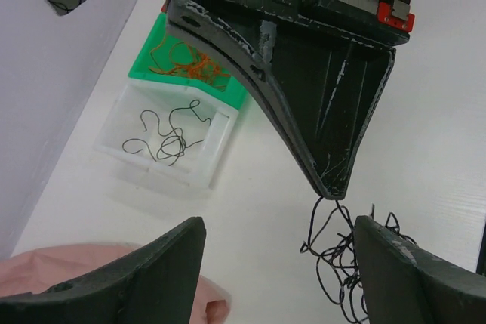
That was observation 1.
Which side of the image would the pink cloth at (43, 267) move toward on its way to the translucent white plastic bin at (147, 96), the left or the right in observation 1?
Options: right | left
right
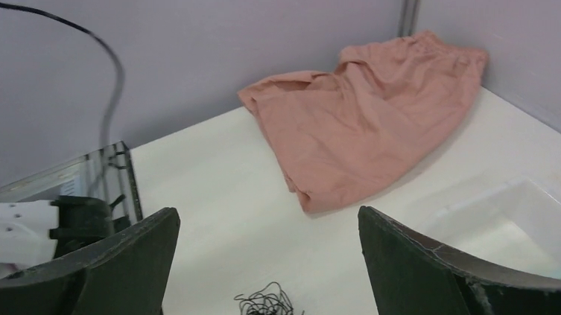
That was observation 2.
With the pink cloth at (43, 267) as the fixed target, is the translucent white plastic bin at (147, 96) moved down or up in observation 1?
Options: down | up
down
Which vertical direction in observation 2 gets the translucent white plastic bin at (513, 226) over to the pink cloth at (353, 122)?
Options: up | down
up
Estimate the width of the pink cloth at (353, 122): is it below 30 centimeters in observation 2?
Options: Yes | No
No
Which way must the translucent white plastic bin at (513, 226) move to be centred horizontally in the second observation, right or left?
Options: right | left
left
